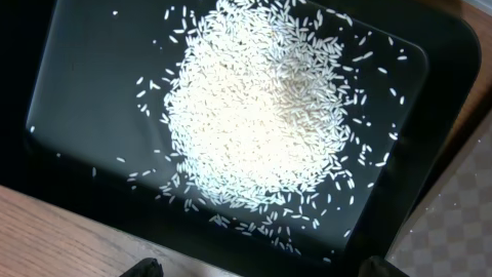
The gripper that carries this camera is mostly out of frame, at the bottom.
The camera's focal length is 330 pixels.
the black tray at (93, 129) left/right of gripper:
left
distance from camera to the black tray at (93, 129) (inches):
9.2
